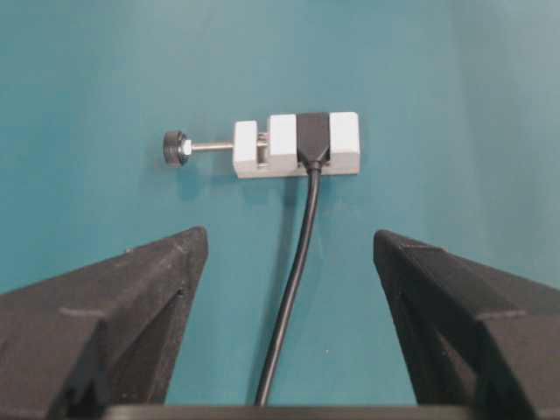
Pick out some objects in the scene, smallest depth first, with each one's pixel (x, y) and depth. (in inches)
- black cable: [314, 171], 11.1 in
- white clamp fixture: [271, 153], 11.2 in

